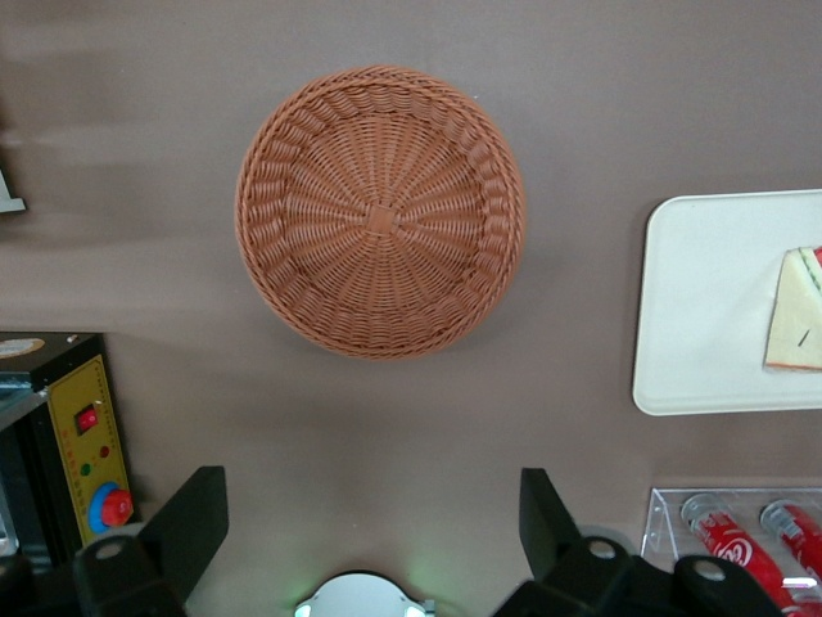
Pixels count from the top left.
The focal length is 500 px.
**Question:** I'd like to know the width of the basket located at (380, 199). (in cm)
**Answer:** About 28.8 centimetres

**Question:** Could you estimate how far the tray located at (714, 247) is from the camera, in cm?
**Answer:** About 55.7 centimetres

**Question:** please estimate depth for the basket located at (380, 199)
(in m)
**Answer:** About 0.534 metres

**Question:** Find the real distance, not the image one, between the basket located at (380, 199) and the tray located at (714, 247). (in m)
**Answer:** About 0.377 metres

